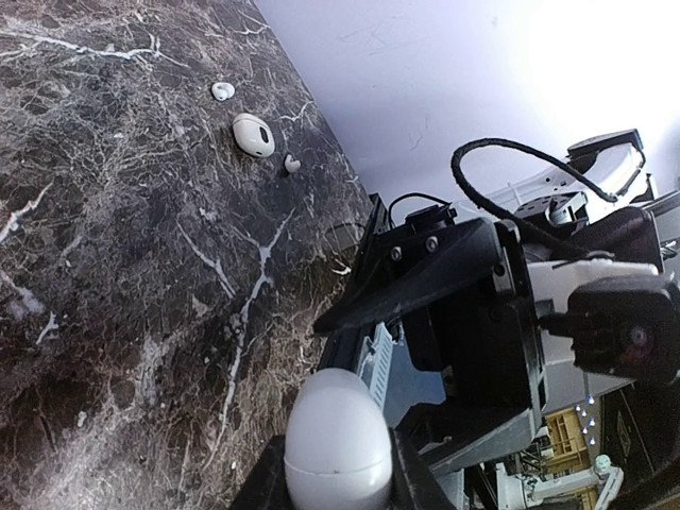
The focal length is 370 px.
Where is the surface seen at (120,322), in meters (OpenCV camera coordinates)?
(-0.116, 0.036, 0.175)

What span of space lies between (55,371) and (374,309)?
0.148m

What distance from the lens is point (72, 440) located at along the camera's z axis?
12.4 cm

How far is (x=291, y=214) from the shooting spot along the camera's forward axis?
1.314 feet

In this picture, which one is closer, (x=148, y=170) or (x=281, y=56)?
(x=148, y=170)

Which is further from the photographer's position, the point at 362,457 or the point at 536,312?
the point at 536,312

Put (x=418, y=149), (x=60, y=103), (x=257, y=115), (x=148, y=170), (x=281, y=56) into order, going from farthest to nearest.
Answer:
(x=418, y=149) → (x=281, y=56) → (x=257, y=115) → (x=148, y=170) → (x=60, y=103)

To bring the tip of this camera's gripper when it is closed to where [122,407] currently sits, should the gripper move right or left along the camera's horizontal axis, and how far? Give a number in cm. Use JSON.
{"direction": "left", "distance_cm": 11.0}

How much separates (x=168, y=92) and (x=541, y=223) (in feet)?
1.068

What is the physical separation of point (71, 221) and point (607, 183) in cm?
44.8

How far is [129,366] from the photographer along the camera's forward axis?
6.67 inches

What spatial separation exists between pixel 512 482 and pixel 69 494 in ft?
3.386

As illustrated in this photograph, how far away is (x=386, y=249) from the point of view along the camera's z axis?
0.171 m

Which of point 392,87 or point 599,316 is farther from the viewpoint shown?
point 392,87

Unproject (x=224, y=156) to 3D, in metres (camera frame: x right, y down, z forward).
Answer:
(-0.099, -0.093, 0.322)

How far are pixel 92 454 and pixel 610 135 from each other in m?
0.583

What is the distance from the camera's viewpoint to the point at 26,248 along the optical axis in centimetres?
13.6

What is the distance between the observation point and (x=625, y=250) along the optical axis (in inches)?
6.20

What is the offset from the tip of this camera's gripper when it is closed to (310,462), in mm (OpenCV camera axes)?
(-7, -13, -27)

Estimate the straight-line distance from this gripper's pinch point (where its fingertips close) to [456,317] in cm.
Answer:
9.9

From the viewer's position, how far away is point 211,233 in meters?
0.272

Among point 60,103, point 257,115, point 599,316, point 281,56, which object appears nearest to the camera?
point 599,316

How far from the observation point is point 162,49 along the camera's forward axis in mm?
284

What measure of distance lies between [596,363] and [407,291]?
81mm

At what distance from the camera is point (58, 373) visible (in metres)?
0.132

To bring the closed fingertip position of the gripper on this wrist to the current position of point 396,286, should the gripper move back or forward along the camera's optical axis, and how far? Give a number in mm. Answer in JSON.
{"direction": "forward", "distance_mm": 33}

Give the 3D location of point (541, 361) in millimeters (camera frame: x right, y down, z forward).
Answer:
(102, 51, 152)
